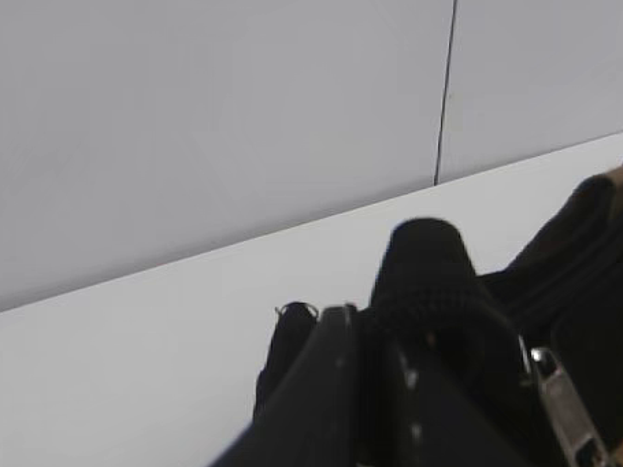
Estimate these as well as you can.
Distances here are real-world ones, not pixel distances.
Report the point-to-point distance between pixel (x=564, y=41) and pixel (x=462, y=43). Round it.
12 cm
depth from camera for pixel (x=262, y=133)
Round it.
51 cm
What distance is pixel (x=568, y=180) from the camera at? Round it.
61 cm
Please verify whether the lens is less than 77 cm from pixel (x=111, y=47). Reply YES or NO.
YES
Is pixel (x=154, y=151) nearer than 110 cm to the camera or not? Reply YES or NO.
YES
